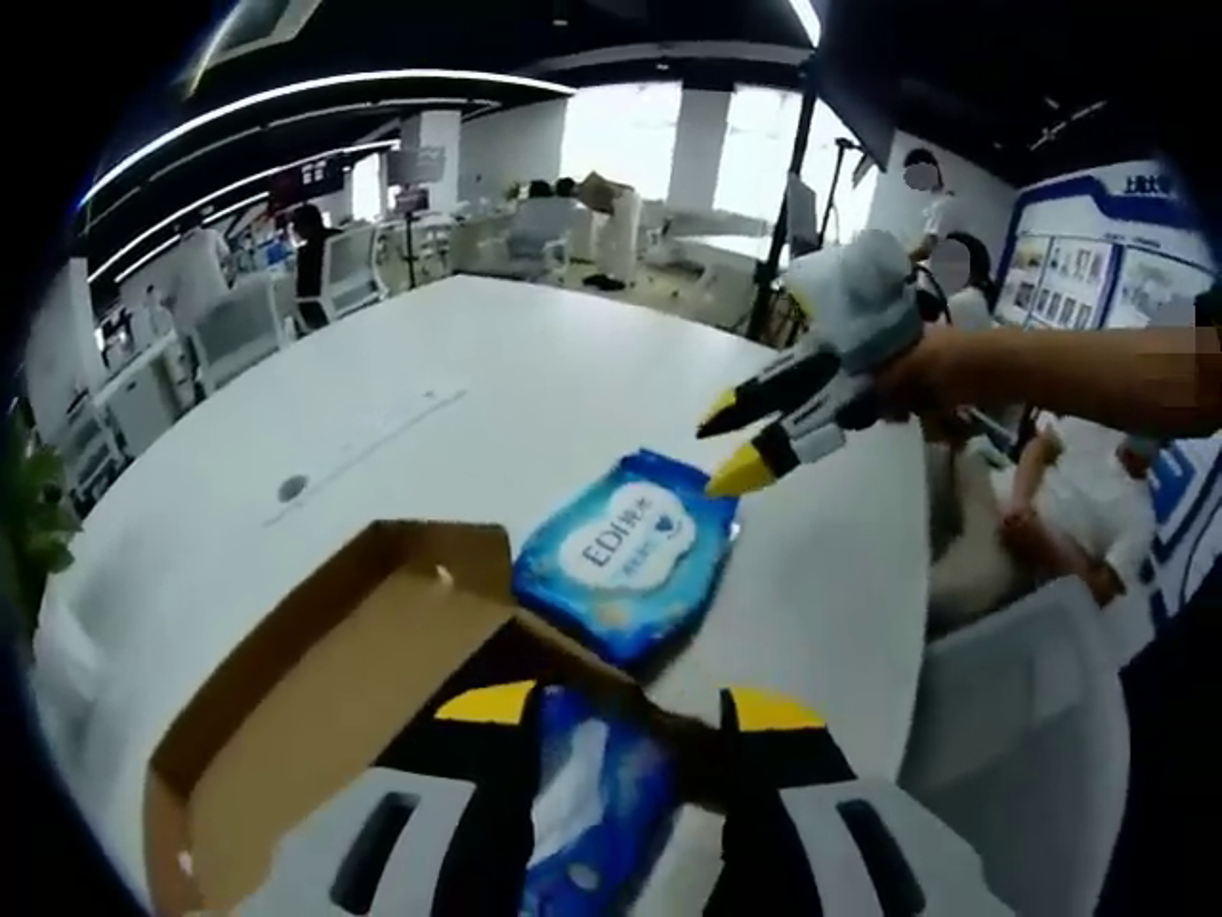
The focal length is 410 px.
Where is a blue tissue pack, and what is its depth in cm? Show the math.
Location: (621, 568)
Opposite edges: (564, 507), (707, 600)
Apparent size = sqrt((707 - 564)^2 + (600 - 507)^2) = 171 px
Physical size ≈ 12.1 cm
Depth = focal length * physical size / apparent size = 410 * 12.1 / 171 = 29.0 cm
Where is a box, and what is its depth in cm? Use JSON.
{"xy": [409, 621], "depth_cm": 19.5}
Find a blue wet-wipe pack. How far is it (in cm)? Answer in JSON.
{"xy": [608, 797], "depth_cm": 14.5}
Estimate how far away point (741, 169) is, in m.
2.978
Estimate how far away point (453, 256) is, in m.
3.029
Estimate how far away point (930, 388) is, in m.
0.195
